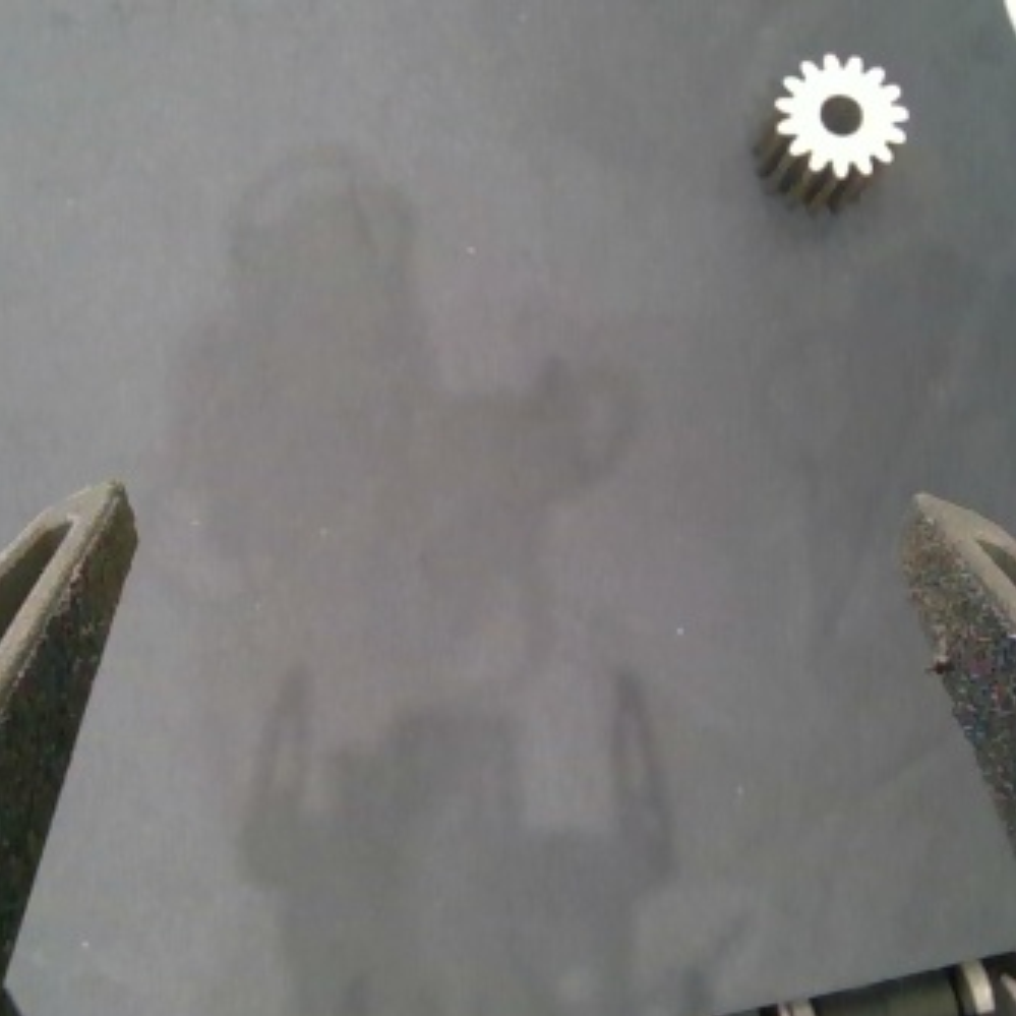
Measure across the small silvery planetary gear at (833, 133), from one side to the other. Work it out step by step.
Real span ≈ 4.0 cm
Edge pixels: (776, 109), (888, 157)
Span in the image = √((888 − 776)² + (157 − 109)²) = 122 px
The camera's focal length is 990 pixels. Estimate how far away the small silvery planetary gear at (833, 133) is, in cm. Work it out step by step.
Distance from the camera = focal length × real span / span in the image = 990 × 4.0 / 122 = 32.5 cm
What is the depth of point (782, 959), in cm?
31.4
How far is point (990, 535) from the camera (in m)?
0.11
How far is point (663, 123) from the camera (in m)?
0.35
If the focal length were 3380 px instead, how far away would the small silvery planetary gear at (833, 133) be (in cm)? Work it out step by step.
Distance from the camera = focal length × real span / span in the image = 3380 × 4.0 / 122 = 110.8 cm
